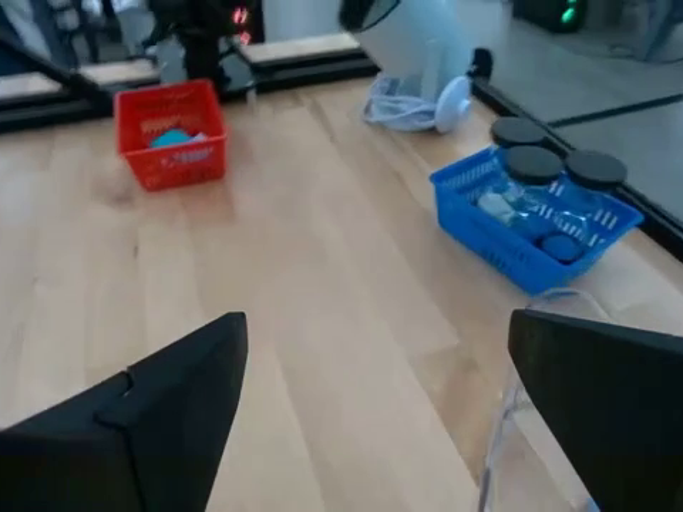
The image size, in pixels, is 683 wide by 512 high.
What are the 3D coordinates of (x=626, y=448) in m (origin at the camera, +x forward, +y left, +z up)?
(0.071, -0.044, -0.030)

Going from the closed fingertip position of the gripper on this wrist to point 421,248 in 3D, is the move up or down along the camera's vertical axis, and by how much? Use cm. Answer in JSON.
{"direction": "up", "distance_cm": 2.6}

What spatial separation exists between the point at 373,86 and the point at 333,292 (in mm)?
362

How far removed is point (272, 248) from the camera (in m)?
0.443

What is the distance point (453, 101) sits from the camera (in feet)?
1.825

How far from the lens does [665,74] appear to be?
2714mm

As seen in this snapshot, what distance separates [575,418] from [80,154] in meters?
0.619

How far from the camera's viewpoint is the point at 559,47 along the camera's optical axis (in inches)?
117.87

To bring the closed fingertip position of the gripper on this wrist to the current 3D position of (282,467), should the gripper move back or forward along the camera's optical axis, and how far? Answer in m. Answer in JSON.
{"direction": "forward", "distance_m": 0.189}

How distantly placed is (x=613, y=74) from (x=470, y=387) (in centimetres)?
305.6

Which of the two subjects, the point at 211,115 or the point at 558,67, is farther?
the point at 558,67

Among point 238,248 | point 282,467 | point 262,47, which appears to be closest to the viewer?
point 282,467

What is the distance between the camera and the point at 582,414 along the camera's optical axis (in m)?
0.082

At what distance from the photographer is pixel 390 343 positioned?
367 millimetres

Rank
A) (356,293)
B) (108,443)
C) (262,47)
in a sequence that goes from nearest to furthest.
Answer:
(108,443), (356,293), (262,47)

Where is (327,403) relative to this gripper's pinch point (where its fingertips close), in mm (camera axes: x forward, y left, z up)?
(221, 20, -87)

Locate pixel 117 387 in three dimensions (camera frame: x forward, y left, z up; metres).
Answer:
(0.069, 0.034, -0.020)

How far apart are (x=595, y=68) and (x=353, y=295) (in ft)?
9.973

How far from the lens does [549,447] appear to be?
0.307m

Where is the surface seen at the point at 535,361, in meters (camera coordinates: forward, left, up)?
(0.096, -0.040, -0.022)

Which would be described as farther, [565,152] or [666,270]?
[565,152]

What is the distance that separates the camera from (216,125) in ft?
1.758

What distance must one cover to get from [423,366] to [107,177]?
1.354ft

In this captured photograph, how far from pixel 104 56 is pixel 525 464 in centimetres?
292.8

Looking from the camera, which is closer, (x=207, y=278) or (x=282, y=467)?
(x=282, y=467)

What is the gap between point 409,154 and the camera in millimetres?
561

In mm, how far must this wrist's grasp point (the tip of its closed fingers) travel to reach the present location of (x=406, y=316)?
282
